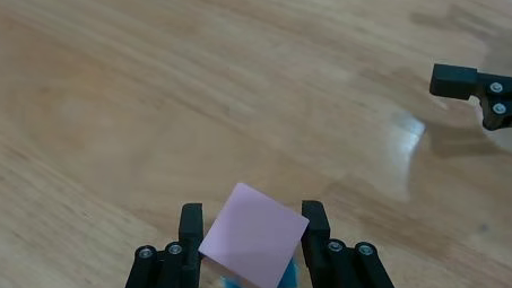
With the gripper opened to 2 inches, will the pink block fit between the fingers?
yes

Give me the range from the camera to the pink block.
6.2 inches

